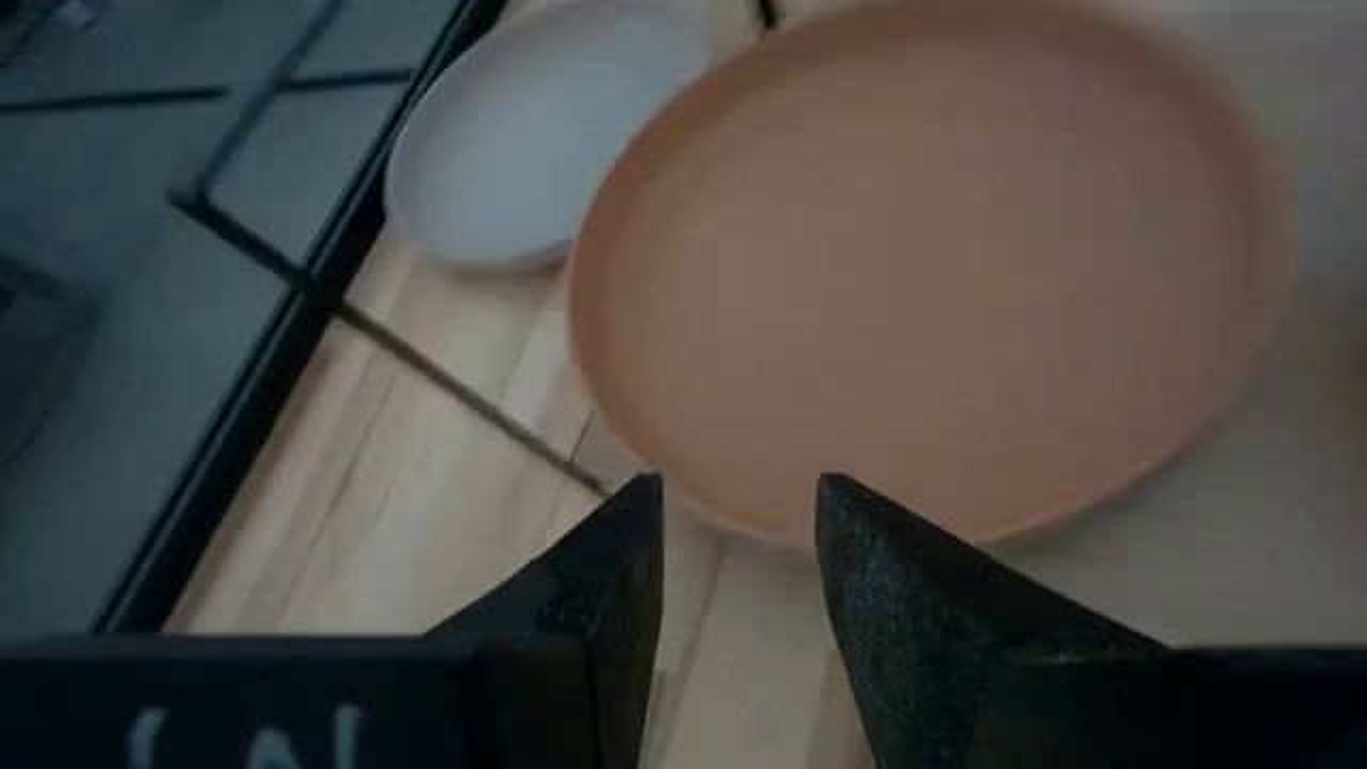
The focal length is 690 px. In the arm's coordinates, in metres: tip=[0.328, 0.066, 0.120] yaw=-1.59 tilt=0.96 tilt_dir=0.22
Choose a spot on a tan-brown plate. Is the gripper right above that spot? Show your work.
Tan-brown plate: pixel (919, 257)
Spot straight below the gripper: (838, 633)
Offset right in the image ~ 0.040 m
Offset up in the image ~ 0.109 m
Image right, in the arm's axes = (cos(yaw), sin(yaw)) = (cos(-1.59), sin(-1.59)) = (-0.019, -1.000)
Image up, in the arm's axes = (-sin(yaw), cos(yaw)) = (1.000, -0.019)
Move = offset right * image right + offset up * image up = 0.040 * (-0.019, -1.000) + 0.109 * (1.000, -0.019) = (0.108, -0.042) m
Target = tip + move = (0.328, 0.066) + (0.108, -0.042) = (0.436, 0.024) m
Distance to move = sqrt(0.108**2 + (-0.042)**2) = 0.116 m
Lined up (within 0.02 m)? 0.116 >= 0.02, so no
